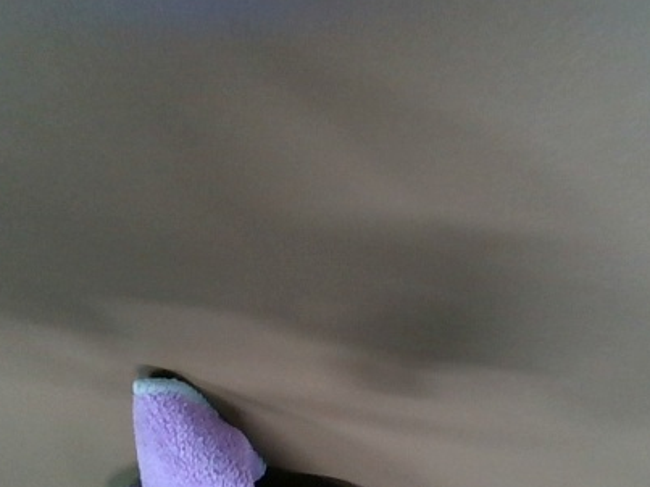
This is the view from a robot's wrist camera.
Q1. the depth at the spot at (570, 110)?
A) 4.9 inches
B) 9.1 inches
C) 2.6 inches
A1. A

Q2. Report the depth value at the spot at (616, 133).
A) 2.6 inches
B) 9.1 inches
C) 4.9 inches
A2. C

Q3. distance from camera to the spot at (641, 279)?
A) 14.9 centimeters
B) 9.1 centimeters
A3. A

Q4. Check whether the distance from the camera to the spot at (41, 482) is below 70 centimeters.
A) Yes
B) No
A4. A

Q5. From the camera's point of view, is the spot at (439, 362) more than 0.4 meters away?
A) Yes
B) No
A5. B

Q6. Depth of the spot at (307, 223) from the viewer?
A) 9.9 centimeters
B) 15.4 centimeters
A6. B

